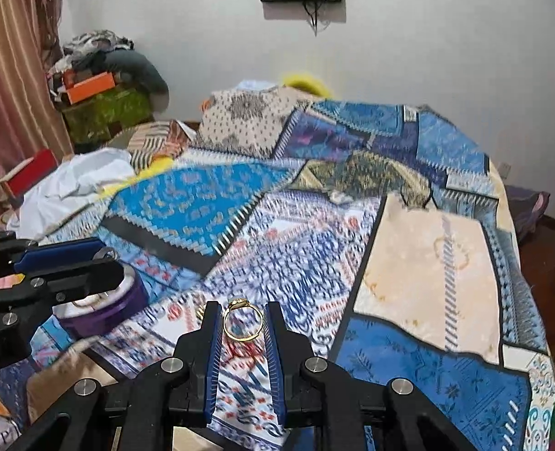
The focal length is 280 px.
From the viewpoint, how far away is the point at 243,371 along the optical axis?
0.176 metres

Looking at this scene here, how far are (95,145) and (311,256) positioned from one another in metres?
1.731

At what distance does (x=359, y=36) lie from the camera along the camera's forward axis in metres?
1.129

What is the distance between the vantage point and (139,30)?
1.337 meters

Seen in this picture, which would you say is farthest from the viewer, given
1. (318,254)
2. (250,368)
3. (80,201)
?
(80,201)

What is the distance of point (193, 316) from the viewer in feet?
0.709

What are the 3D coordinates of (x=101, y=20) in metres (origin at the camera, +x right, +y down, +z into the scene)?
(-1.146, -1.483, 1.300)

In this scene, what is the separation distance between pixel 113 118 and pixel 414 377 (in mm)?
1748

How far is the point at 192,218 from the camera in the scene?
1.219 feet

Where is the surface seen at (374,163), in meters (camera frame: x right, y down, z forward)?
(0.185, -0.118, 0.504)

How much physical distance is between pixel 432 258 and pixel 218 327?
0.919 ft

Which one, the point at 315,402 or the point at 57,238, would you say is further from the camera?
the point at 57,238

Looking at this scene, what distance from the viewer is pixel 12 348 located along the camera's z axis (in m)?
0.061

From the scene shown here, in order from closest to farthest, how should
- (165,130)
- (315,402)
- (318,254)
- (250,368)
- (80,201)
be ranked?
(315,402) → (250,368) → (318,254) → (80,201) → (165,130)

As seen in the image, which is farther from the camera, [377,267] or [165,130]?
[165,130]

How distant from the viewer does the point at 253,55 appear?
1346 millimetres

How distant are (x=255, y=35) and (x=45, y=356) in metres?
1.580

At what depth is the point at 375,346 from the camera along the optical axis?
0.188 m

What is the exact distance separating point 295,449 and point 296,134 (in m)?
0.647

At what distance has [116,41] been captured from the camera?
4.051 ft

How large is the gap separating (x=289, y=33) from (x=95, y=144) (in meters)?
1.302

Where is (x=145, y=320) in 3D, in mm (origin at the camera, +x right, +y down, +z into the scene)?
(-109, 80, 209)

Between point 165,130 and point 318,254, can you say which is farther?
point 165,130
